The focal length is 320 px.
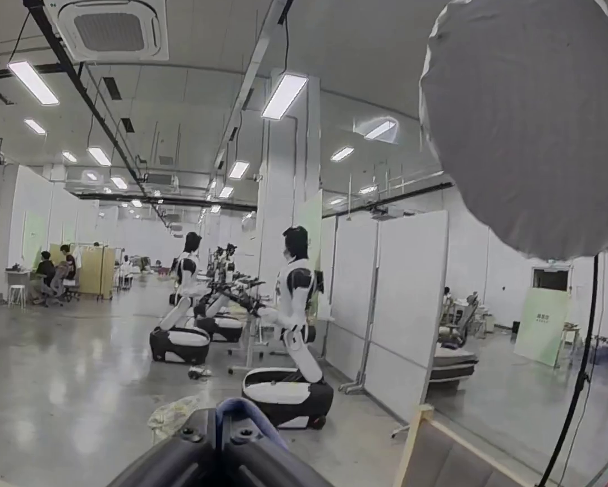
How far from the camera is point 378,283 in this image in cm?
321.3

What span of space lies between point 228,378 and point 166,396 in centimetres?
82.1

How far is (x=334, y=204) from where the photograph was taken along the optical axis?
423.27 inches

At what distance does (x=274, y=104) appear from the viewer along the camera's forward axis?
4168 millimetres

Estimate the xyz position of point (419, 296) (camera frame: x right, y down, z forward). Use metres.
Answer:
(0.984, 0.414, 2.591)

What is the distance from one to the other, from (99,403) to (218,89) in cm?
642.1

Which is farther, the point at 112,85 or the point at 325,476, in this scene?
the point at 112,85

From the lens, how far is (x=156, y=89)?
20.003ft

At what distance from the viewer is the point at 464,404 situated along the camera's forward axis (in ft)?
10.31

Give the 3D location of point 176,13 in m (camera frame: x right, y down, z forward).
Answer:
(-1.751, -3.829, 4.080)

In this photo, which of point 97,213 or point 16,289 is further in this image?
point 97,213

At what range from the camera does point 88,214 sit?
661.9cm

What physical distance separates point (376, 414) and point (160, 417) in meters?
2.14

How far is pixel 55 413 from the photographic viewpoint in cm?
162.8

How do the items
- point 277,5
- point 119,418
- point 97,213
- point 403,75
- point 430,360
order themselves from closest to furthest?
point 119,418, point 430,360, point 277,5, point 403,75, point 97,213

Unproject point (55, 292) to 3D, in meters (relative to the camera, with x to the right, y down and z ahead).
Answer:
(-5.167, 0.955, 5.232)

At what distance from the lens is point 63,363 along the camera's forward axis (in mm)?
2591

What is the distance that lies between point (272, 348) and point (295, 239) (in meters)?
2.65

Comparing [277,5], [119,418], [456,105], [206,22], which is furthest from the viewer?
[206,22]

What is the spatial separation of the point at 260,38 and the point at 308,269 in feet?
10.86

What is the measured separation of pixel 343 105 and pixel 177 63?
3802mm

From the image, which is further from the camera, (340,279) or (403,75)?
(403,75)

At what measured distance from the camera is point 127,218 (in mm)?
7043
